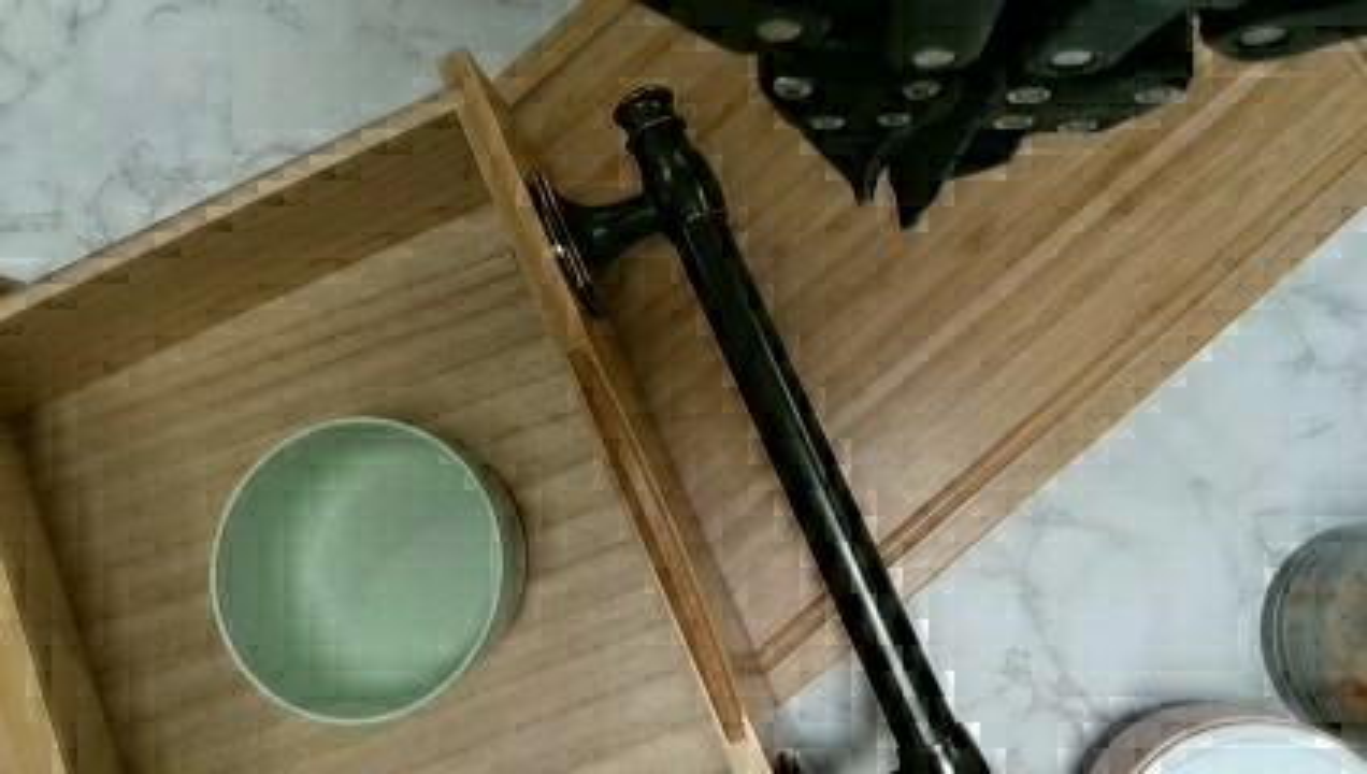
Teleop here, how wide is the round pale-green bowl at (369, 569) so I can set the jaws in mm?
Answer: Roughly 118 millimeters
Between the long black bar handle at (775, 401) and the round pale-green bowl at (369, 569), what's closest to the camera?
Answer: The long black bar handle
